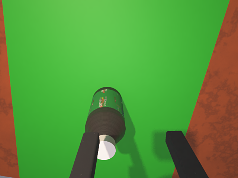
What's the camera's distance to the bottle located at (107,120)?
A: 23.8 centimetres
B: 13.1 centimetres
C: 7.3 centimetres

A

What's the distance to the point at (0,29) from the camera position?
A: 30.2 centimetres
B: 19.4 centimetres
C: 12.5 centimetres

A

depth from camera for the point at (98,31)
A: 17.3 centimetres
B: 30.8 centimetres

B

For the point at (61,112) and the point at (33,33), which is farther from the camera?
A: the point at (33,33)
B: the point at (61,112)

B

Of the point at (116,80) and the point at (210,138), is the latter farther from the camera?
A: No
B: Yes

B

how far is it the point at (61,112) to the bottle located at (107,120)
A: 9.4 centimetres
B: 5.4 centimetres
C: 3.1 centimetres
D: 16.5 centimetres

D

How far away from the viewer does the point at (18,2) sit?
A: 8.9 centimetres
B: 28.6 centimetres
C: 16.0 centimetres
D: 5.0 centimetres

B

